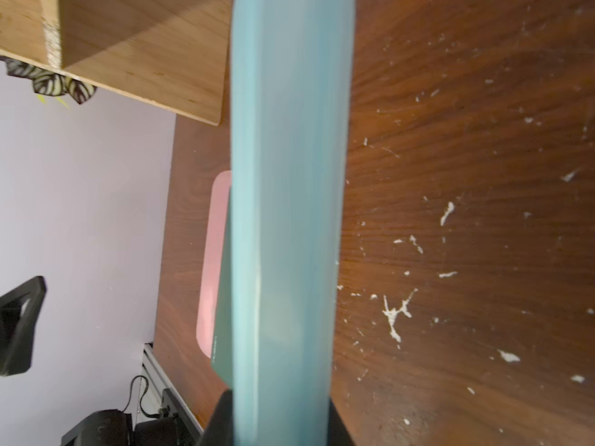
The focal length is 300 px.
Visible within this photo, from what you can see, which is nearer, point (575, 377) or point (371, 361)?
point (575, 377)

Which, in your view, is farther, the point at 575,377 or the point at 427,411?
the point at 427,411

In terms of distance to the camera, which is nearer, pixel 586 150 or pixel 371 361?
pixel 586 150

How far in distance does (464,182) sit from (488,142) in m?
0.020

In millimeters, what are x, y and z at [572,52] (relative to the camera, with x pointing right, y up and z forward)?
(116, 68, 148)

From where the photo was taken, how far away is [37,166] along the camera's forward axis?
1.794 ft

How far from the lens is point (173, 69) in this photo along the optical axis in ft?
1.388

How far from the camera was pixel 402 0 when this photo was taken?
221mm

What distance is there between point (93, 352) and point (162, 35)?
0.615m

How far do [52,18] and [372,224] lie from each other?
0.321m

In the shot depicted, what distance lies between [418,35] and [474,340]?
173 millimetres

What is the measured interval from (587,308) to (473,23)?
14.3 cm

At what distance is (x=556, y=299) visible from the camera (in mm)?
140

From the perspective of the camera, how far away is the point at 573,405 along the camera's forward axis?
0.430 feet

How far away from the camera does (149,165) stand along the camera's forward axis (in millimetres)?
678

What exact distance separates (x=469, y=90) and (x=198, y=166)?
1.409 feet

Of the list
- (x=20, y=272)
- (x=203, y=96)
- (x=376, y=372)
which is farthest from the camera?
(x=20, y=272)

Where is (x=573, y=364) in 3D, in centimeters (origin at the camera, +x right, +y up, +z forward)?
(10.8, -5.3, 13.3)

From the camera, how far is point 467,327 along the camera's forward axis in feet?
0.536

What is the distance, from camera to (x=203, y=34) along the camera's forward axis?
1.486ft

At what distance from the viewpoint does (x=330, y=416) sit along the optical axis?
2.99 inches

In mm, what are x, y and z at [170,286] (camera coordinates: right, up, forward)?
(-250, -117, 567)

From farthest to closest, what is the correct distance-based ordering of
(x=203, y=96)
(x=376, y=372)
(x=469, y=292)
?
1. (x=203, y=96)
2. (x=376, y=372)
3. (x=469, y=292)
